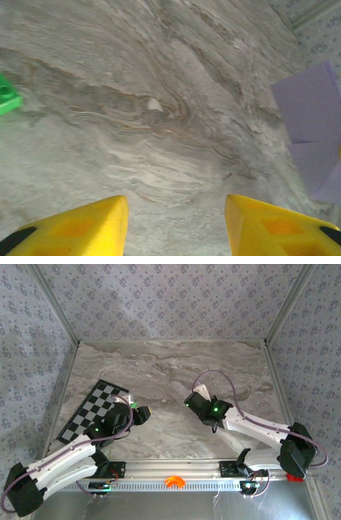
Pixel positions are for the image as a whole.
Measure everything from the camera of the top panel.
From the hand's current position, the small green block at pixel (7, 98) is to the left.
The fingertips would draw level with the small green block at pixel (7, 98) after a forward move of 85 millimetres.
